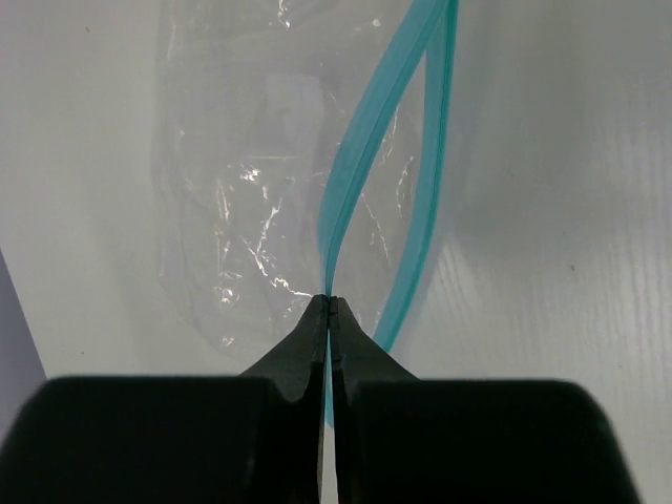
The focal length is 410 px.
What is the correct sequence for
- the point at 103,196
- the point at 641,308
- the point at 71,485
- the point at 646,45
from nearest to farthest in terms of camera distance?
1. the point at 71,485
2. the point at 646,45
3. the point at 641,308
4. the point at 103,196

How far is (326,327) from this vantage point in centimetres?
11.6

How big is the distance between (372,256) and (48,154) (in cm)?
31.1

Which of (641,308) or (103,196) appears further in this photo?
(103,196)

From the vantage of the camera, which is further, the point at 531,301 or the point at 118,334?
the point at 118,334

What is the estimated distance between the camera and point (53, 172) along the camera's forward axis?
0.357m

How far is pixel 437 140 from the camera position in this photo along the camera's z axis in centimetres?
19.8

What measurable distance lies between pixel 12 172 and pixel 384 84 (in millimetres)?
385

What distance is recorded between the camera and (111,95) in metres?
0.299

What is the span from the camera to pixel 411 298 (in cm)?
22.5

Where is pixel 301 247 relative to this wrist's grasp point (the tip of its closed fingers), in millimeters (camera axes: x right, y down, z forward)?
(-20, -25, 101)

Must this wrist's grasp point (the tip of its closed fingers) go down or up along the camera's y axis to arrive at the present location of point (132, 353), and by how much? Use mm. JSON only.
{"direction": "down", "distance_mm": 68}

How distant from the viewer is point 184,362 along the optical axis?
13.11 inches

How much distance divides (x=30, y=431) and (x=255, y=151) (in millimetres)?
233

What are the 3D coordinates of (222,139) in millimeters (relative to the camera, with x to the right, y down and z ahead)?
(-74, -74, 260)

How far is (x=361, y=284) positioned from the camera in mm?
237

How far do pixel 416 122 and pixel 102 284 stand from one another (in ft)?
1.013

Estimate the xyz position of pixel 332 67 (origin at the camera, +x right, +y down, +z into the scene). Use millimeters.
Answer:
(-3, -99, 215)

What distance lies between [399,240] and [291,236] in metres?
0.070

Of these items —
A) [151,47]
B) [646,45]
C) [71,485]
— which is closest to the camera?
[71,485]

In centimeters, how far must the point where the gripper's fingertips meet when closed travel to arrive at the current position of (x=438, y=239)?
8.5

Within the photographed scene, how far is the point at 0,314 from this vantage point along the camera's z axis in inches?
18.57

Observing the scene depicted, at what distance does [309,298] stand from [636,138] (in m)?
0.183

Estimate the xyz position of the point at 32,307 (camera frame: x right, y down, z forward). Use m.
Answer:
(-0.328, 0.055, 0.434)

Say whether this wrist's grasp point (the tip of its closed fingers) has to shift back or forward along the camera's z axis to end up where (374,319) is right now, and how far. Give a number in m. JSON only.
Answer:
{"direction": "forward", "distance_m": 0.089}

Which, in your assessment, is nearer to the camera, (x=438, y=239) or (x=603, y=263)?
(x=603, y=263)

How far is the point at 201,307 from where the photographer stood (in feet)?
1.008
